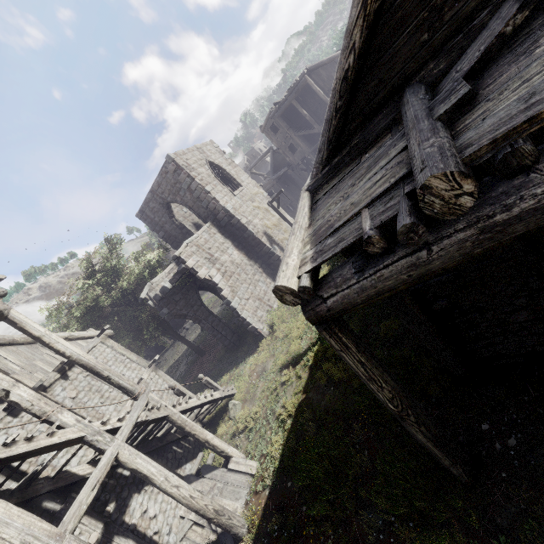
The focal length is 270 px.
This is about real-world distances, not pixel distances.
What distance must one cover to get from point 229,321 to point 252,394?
1080 cm

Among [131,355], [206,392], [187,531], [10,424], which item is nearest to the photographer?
[10,424]

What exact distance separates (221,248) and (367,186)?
14756mm

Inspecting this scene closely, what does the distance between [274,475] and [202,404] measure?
4.28 m

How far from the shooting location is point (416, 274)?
269 centimetres

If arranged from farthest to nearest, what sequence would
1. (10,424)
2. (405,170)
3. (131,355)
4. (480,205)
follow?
1. (131,355)
2. (10,424)
3. (405,170)
4. (480,205)

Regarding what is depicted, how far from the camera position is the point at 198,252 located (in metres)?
15.9

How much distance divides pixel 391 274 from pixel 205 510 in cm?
839

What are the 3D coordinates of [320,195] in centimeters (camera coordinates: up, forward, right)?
(134, 473, 85)

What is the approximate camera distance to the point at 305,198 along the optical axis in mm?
4965

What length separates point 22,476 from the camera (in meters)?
6.99

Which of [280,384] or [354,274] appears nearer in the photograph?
[354,274]

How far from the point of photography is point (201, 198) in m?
17.9

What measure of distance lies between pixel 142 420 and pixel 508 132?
10045 millimetres

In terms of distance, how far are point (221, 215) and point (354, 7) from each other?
51.3ft

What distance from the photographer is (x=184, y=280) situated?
17.8 meters

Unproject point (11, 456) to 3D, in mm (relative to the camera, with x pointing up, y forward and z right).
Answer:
(-3685, 5422, -5193)

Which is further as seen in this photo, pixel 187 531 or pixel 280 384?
pixel 280 384

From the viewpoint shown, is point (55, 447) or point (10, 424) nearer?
point (55, 447)

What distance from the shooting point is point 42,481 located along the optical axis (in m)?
7.09

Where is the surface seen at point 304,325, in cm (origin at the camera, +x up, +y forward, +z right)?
(-275, 1406, 169)

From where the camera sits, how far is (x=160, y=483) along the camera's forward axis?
7.09 meters

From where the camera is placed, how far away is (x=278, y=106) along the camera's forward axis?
91.7ft
